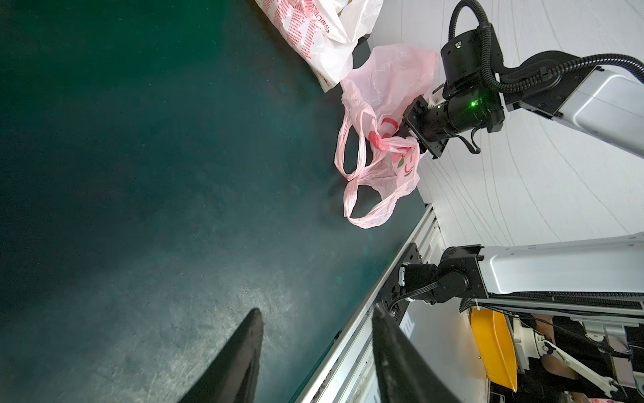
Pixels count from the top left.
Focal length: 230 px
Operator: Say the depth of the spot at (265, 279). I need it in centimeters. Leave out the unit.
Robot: 25.1
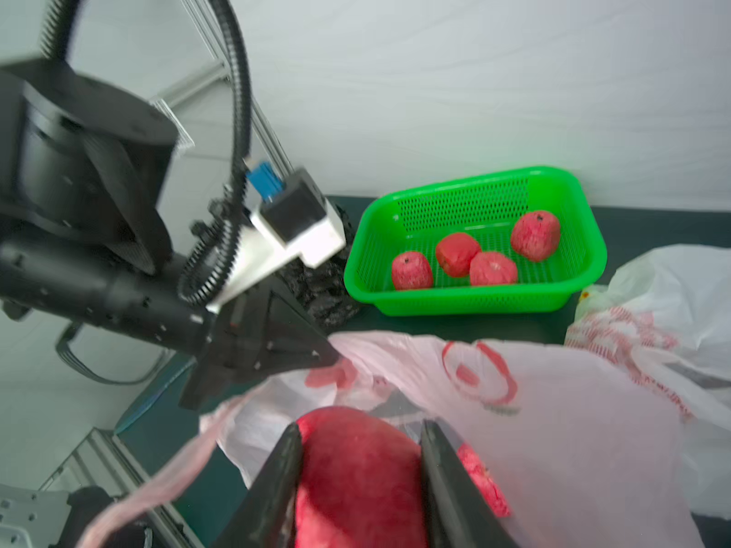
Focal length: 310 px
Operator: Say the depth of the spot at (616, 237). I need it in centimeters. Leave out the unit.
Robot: 54.6
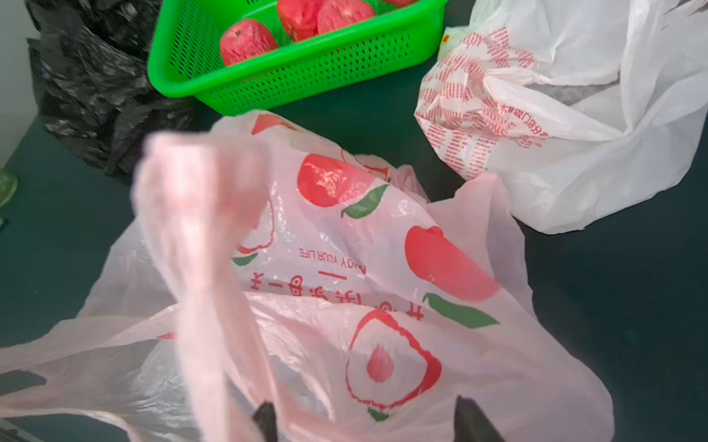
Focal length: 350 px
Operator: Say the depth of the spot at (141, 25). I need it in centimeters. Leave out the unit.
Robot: 46.0
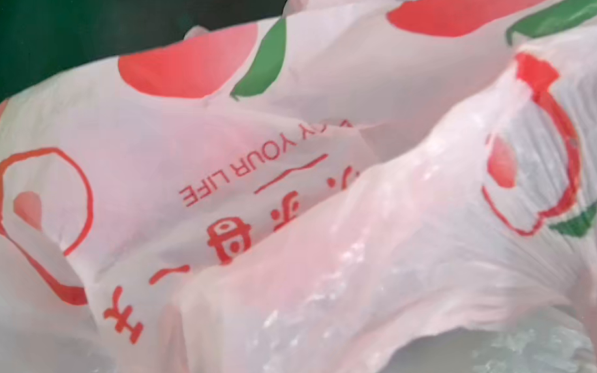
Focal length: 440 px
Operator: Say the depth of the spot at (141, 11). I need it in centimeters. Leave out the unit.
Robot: 30.2
